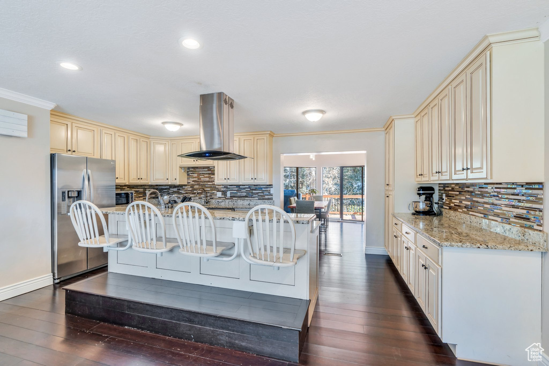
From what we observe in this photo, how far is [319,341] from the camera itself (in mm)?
2082

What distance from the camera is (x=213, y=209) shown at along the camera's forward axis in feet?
16.4

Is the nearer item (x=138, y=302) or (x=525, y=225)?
(x=525, y=225)

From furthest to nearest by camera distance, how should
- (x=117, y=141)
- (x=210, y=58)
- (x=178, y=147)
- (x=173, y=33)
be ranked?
(x=178, y=147) → (x=117, y=141) → (x=210, y=58) → (x=173, y=33)

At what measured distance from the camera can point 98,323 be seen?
238 centimetres

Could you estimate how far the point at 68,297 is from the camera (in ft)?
8.25

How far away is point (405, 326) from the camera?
2281mm

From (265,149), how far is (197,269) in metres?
2.85

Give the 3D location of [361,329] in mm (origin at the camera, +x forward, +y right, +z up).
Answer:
(2232, 792, -1335)

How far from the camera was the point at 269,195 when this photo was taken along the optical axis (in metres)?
5.14

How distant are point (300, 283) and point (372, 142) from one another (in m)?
3.36

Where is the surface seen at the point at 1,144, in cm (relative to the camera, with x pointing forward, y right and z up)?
(285, -316, 44)

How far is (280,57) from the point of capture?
82.7 inches

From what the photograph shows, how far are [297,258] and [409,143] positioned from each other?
293cm

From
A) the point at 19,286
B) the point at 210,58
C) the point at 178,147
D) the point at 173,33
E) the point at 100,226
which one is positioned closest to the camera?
the point at 173,33

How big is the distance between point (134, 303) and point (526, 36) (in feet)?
12.5

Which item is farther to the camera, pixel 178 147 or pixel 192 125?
pixel 178 147

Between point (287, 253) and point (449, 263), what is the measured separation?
4.13 feet

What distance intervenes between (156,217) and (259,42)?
219cm

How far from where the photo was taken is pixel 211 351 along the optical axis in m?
1.97

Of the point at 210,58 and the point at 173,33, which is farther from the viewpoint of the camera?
the point at 210,58

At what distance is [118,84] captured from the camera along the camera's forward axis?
266cm

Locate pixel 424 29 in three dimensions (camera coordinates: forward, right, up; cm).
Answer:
(172, 105, 107)
